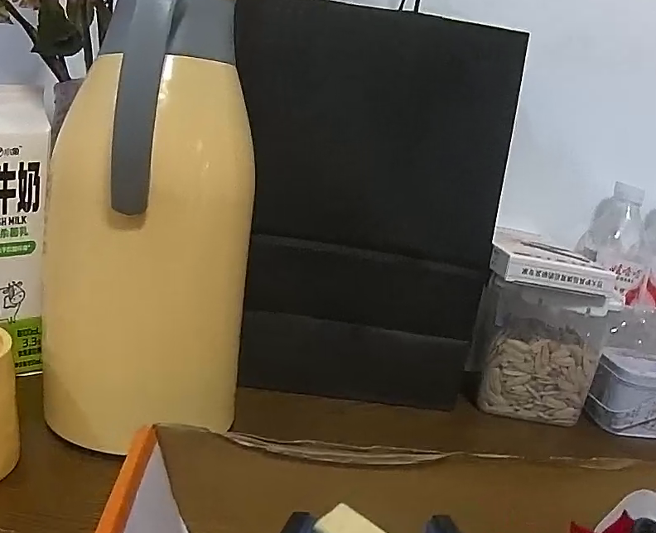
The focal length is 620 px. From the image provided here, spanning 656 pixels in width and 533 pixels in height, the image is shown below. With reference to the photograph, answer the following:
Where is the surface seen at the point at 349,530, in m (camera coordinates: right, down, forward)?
(0.005, 0.060, 0.133)

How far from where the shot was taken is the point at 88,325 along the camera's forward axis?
14.08 inches

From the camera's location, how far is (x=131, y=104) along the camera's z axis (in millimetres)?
299

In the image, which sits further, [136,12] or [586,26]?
[586,26]

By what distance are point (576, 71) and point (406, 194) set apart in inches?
10.18

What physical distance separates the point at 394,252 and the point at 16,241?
0.304 m

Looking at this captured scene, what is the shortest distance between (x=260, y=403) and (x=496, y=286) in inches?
8.63

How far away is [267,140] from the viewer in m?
0.497

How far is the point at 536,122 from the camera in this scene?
59.9 cm

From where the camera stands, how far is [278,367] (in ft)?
1.688

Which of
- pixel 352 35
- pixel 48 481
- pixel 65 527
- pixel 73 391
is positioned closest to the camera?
pixel 65 527

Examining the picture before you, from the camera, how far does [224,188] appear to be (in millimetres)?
373

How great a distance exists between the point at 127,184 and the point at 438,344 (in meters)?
0.298

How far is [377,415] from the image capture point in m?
0.497

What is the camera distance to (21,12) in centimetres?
45.5

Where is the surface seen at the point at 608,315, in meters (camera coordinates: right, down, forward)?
(0.240, 0.036, 0.494)

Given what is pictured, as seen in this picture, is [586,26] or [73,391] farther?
[586,26]

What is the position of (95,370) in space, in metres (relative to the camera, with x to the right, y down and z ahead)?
(-0.145, 0.060, 0.363)

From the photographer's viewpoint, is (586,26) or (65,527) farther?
(586,26)

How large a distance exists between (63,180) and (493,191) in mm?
324

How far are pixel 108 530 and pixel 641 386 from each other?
0.481 metres

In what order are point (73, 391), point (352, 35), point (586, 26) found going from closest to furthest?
point (73, 391), point (352, 35), point (586, 26)

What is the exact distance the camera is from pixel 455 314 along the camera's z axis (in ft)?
1.667
